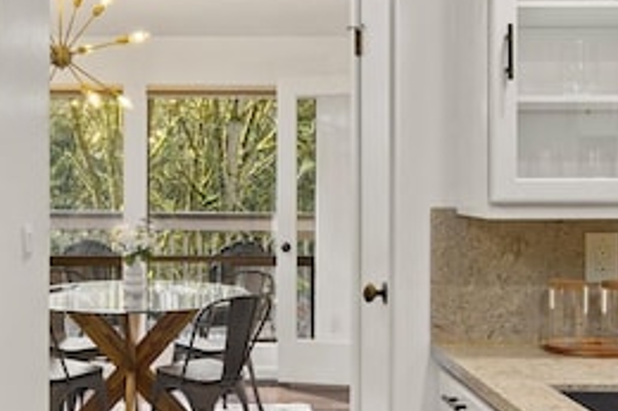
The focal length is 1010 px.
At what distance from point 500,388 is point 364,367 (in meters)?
1.26

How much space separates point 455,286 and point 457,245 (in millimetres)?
109

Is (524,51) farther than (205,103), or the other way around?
(205,103)

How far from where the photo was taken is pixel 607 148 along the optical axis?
263cm

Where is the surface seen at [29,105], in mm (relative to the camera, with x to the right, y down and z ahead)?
(-897, -321, 3159)

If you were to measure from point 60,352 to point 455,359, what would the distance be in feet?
9.44

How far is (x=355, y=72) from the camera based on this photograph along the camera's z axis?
11.6ft

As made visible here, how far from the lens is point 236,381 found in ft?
14.9

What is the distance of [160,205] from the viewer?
6.90 meters

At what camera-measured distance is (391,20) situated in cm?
282

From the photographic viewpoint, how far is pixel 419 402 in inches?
108

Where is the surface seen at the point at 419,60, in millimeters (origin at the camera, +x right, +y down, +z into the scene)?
(292, -390, 2755)

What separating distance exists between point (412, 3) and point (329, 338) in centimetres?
422

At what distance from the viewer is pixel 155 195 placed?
6891 millimetres

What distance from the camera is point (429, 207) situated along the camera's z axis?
2.76 m

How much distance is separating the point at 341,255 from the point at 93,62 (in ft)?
6.90

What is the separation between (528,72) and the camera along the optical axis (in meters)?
2.61

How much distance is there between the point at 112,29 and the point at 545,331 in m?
4.32

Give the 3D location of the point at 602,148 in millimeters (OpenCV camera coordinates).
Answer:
(730, -143, 2623)

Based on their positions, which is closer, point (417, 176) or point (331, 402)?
point (417, 176)

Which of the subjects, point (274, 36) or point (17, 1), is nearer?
point (17, 1)
